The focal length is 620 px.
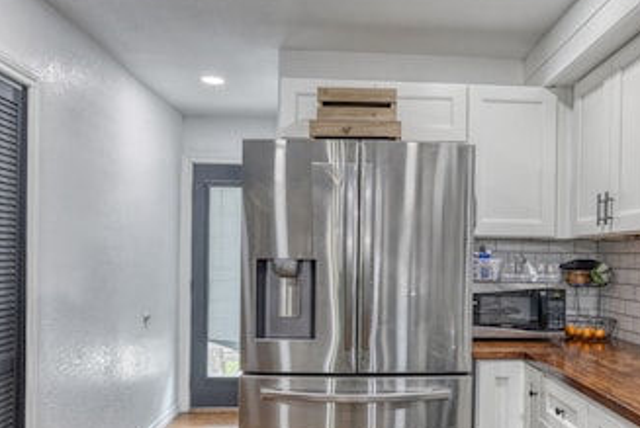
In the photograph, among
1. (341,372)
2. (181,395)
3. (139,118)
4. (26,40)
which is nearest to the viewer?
(341,372)

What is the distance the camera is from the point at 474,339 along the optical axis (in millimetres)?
2861

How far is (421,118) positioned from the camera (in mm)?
3097

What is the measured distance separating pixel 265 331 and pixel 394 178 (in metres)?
0.77

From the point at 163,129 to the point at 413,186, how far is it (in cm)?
282

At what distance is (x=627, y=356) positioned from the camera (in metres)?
2.39

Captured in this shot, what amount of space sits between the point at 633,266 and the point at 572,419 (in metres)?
1.13

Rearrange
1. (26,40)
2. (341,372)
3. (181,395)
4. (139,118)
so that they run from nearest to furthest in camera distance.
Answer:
(341,372)
(26,40)
(139,118)
(181,395)

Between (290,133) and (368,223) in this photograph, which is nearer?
(368,223)

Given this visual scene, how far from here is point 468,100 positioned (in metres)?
3.10

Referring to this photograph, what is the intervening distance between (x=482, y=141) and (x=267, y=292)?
138 cm

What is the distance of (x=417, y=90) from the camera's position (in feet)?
10.2

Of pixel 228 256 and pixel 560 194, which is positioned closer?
pixel 560 194

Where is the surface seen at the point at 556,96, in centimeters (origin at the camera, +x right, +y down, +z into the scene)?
(120, -59, 307)

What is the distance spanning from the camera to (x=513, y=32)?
9.85 ft

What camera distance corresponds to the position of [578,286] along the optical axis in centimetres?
311

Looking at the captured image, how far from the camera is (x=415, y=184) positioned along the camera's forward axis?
238cm

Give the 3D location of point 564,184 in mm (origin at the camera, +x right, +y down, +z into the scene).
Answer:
(1235, -147, 3017)

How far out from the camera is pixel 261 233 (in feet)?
7.87

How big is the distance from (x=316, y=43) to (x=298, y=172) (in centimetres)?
113

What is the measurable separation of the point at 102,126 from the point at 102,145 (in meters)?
0.11

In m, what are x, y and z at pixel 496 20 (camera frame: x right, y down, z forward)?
(0.83, -0.89, 2.88)
